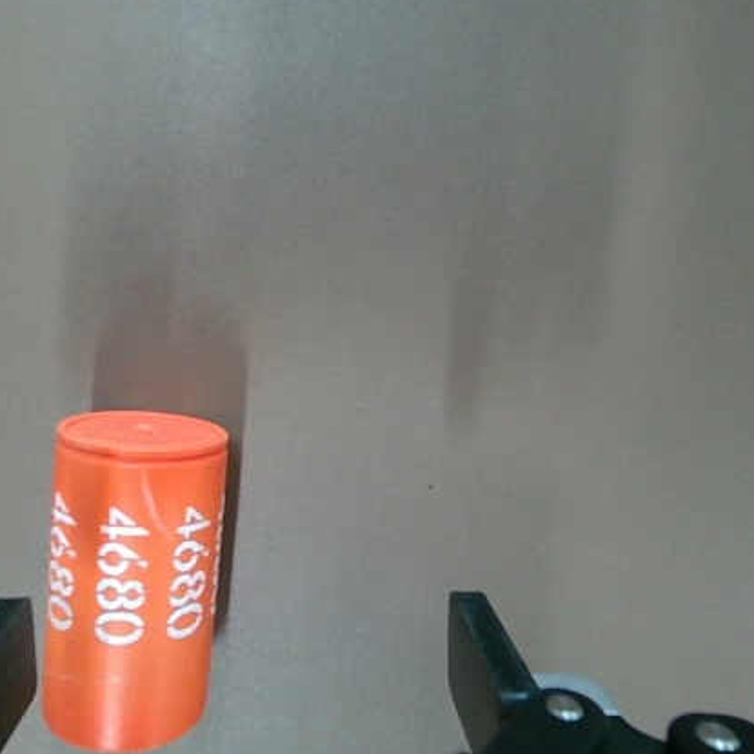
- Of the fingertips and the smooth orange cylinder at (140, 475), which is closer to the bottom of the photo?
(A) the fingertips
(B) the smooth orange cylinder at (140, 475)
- (A) the fingertips
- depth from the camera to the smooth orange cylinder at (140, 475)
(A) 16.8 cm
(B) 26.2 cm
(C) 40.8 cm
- (A) 16.8 cm
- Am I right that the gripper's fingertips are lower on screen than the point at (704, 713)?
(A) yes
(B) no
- (B) no
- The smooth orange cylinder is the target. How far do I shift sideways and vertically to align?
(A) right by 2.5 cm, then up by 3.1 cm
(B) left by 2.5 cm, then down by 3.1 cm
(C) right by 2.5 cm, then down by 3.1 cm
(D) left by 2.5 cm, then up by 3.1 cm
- (D) left by 2.5 cm, then up by 3.1 cm
